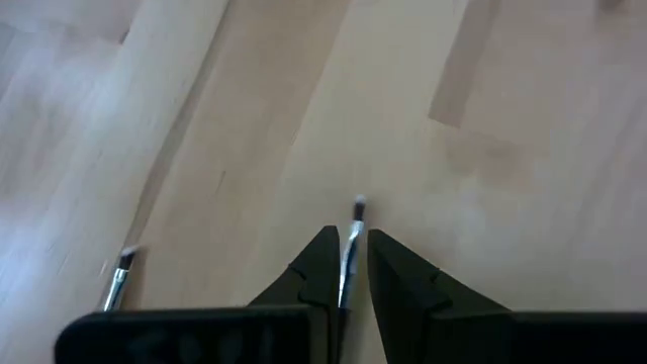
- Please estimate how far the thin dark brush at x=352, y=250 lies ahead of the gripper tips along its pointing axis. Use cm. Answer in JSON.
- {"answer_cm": 0.5}
